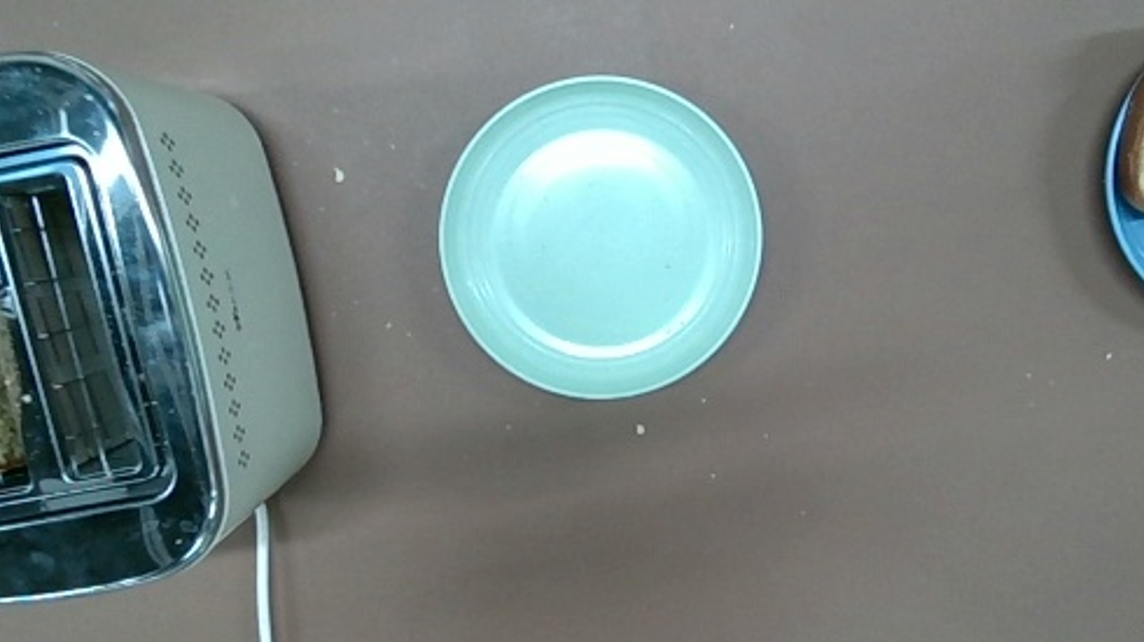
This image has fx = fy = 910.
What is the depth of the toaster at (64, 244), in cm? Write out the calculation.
Actual size ≈ 24.4 cm
Endpoints: (24, 54), (137, 582)
Size in pixels = √((137 − 24)² + (582 − 54)²) = 540 px
Distance from the camera = focal length × actual size ÷ size in pixels = 910 × 24.4 ÷ 540 = 41.1 cm
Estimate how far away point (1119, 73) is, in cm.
56.9
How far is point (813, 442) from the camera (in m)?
0.602
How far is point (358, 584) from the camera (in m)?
0.617
